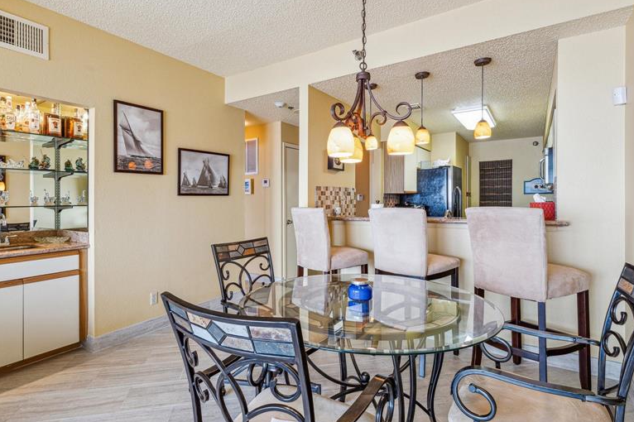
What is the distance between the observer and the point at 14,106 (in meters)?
2.67

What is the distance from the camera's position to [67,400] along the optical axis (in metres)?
2.12

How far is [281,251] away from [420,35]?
3239mm

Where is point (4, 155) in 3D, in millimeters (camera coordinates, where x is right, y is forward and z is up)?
(-2566, 2657, 451)

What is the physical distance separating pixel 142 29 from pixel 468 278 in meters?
3.50

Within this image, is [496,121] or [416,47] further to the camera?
[496,121]

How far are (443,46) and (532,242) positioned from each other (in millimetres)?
1598

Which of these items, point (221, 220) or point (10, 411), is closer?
point (10, 411)

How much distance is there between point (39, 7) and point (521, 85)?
451cm

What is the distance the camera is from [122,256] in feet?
9.91

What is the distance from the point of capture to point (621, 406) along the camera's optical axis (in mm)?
1154

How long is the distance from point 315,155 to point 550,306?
7.86 feet

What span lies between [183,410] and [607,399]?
201 cm

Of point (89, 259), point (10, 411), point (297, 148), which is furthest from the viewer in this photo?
point (297, 148)

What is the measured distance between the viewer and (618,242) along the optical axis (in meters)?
2.59

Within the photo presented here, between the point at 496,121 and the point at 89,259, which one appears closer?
the point at 89,259

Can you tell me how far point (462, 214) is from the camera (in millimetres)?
6945

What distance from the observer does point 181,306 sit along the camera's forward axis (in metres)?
1.01

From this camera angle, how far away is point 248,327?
3.06 ft

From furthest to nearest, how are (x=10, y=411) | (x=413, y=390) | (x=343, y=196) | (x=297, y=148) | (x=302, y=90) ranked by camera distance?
1. (x=297, y=148)
2. (x=343, y=196)
3. (x=302, y=90)
4. (x=10, y=411)
5. (x=413, y=390)

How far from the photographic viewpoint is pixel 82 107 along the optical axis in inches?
109

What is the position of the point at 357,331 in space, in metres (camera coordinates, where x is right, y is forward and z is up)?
(0.16, 1.49, -0.49)

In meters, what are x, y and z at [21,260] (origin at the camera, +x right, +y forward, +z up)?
(-2.16, 2.41, -0.36)
